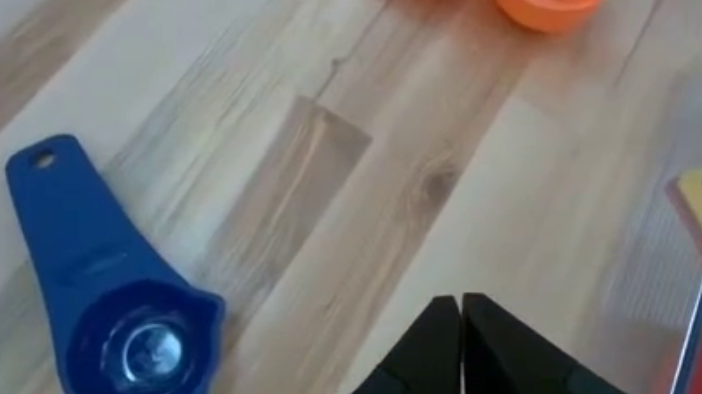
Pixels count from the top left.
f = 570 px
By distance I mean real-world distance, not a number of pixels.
- How much is the distance from pixel x=224, y=84 to pixel x=617, y=193?
- 19.3cm
- How much is the distance from pixel x=349, y=76 to pixel x=400, y=147?
- 4.3cm
- How much is the distance from pixel x=505, y=330 to pixel x=300, y=310?
- 16.0cm
- Estimate how far from the lens pixel x=372, y=230 is.
- 25.0cm
